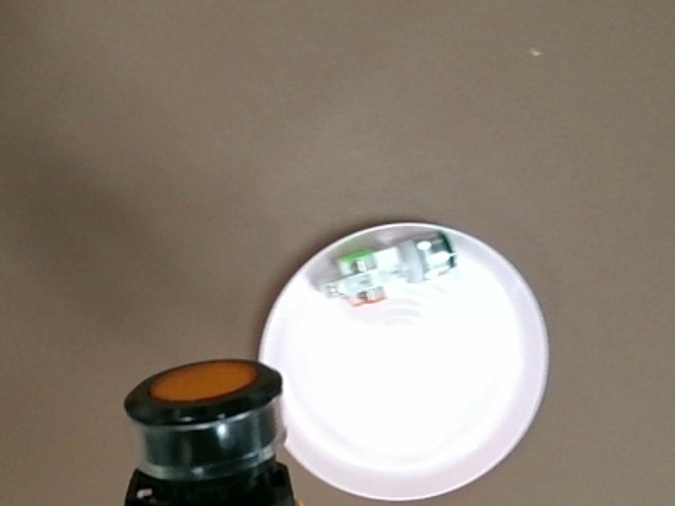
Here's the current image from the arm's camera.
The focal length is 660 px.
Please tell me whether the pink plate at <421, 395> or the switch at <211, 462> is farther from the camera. In this photo, of the pink plate at <421, 395> and the switch at <211, 462>, the more distant one is the pink plate.
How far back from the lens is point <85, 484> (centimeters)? From the lens, point <85, 484> is about 42.2 cm away.
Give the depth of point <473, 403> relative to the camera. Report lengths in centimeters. Point <473, 403> sits 44.3 cm from the camera.
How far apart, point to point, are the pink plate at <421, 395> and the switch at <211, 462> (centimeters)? The Euclidean distance from the pink plate at <421, 395> to the switch at <211, 462> measures 32.9 cm.
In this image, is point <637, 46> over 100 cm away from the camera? no
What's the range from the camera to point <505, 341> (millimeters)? In this image, the depth of point <505, 341> is roughly 441 mm.
